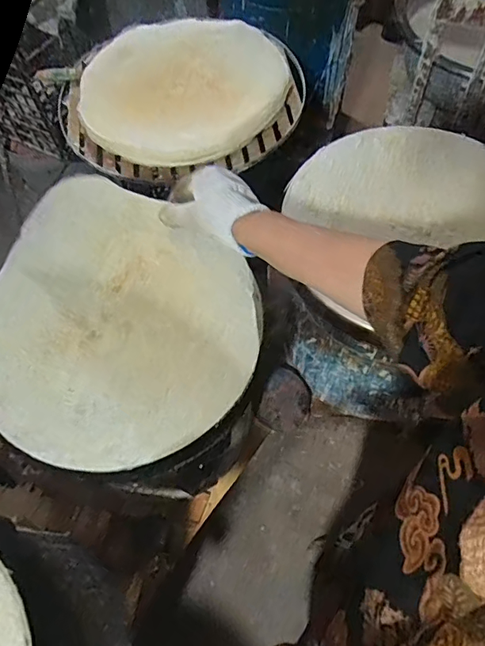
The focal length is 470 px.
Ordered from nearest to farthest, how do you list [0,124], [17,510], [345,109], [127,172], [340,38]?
[127,172] < [17,510] < [340,38] < [0,124] < [345,109]

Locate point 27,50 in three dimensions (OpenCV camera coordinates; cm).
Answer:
(-39.4, -50.1, 85.9)

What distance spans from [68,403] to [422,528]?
40.5 cm

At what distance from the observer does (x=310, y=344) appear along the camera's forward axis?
0.798 meters

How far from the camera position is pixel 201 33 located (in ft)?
2.492

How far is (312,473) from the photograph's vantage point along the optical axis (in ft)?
4.063

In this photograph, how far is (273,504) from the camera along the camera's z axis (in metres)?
1.203

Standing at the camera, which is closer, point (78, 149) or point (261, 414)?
point (78, 149)

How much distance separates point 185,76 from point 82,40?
13.16 inches

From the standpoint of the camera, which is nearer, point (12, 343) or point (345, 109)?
point (12, 343)

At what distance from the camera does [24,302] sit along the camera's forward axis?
587 millimetres

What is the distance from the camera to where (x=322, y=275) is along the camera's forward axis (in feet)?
1.482

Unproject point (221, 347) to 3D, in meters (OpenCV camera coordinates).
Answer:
(-0.026, 0.029, 0.569)

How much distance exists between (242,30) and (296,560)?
1135 mm

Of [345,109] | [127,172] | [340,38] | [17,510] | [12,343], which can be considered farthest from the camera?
[345,109]

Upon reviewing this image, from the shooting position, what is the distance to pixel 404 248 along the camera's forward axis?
1.375ft

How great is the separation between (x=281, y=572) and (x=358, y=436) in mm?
392

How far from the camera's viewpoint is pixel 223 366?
1.865 feet

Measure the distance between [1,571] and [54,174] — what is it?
0.955m

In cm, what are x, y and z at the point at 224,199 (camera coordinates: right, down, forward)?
(-1.8, -12.6, 47.5)

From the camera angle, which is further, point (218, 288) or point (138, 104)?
point (138, 104)

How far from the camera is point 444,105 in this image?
0.965m

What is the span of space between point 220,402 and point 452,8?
0.671 m
